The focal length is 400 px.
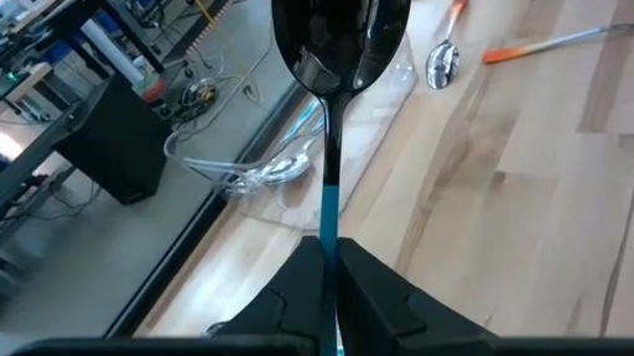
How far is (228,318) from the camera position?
0.351m

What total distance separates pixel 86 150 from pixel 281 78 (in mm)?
1254

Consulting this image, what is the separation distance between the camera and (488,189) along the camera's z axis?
317 millimetres

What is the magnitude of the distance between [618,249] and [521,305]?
65 mm

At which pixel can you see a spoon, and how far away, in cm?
[337,32], 10.1 cm

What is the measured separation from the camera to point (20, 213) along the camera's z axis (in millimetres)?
2598

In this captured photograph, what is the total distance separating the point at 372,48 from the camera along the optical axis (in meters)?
0.104

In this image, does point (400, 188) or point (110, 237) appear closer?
point (400, 188)

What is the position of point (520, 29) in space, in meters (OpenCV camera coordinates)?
(0.208, -0.153, 0.424)

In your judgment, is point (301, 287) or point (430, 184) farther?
point (430, 184)

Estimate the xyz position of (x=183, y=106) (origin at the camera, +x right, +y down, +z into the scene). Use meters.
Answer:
(-1.012, -0.540, 2.994)

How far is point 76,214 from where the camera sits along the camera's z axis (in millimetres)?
2745

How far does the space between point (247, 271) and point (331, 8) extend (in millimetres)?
317

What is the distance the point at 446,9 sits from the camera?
0.519m

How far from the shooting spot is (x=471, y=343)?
0.041 meters

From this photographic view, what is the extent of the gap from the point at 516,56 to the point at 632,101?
117mm

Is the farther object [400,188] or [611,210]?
[400,188]

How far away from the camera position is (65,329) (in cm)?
193.4
